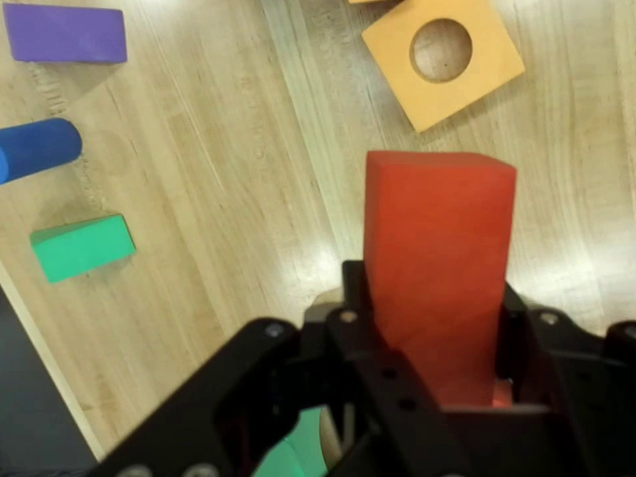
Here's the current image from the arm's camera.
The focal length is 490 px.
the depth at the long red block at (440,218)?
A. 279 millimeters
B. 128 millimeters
B. 128 millimeters
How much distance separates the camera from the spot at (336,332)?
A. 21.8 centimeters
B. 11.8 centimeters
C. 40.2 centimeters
B. 11.8 centimeters
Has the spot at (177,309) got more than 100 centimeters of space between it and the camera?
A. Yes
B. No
B. No
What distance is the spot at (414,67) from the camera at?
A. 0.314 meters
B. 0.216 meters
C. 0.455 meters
A. 0.314 meters
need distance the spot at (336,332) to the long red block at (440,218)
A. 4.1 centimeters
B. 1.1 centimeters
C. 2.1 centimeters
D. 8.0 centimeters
A. 4.1 centimeters
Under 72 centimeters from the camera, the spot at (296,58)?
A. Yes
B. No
A. Yes
